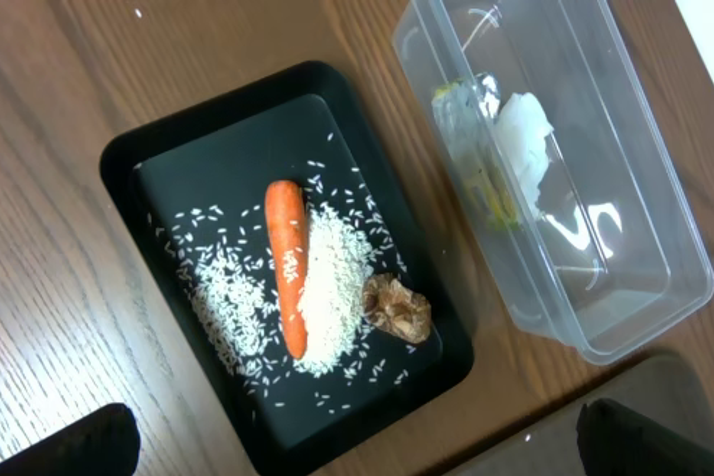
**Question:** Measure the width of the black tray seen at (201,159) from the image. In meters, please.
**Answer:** 0.197m.

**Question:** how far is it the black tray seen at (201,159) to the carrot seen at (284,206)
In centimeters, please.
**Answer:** 7.8cm.

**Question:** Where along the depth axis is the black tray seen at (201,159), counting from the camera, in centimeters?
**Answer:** 36.3cm.

